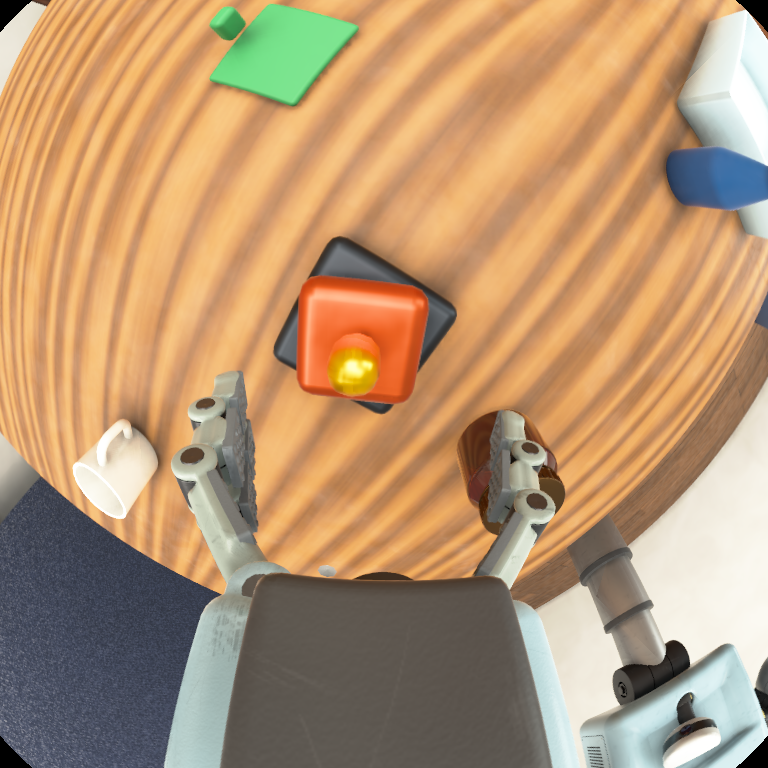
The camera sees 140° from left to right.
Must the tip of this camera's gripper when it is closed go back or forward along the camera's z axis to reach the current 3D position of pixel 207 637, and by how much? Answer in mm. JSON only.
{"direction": "back", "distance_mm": 110}

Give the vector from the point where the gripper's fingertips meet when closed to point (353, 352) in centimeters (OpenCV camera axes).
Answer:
(-1.0, -3.3, 1.4)

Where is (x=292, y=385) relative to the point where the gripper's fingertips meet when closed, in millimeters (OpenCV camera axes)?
(-75, -16, 122)

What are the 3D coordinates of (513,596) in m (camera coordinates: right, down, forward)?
(1.036, 1.700, 1.963)

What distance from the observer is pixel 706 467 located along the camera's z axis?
1.419 m

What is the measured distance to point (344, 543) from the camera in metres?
0.373

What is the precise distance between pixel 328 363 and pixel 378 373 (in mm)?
27

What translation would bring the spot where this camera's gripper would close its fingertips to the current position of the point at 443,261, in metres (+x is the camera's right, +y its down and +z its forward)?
(0.050, -0.108, 0.075)

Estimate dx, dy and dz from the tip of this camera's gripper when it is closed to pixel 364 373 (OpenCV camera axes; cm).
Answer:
(-0.5, -2.2, 1.5)

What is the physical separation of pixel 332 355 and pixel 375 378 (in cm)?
2.6

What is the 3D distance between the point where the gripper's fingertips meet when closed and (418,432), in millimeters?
152

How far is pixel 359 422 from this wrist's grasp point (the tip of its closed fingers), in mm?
142

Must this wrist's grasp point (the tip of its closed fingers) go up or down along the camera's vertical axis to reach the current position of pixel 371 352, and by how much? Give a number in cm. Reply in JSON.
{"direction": "up", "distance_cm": 3.4}

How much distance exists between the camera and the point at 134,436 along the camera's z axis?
28.2 cm

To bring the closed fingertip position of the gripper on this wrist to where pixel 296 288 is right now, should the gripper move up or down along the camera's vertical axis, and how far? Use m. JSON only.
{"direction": "up", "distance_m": 0.091}

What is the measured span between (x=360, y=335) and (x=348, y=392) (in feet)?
0.117

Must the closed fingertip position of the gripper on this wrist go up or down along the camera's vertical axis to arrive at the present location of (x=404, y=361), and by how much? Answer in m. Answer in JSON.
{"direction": "up", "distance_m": 0.031}

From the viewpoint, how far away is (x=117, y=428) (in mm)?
240

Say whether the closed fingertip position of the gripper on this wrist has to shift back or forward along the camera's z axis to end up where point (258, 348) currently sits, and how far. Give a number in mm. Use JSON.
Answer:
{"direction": "forward", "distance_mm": 106}

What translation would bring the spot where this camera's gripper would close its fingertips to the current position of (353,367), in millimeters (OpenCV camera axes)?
(-10, -25, 12)
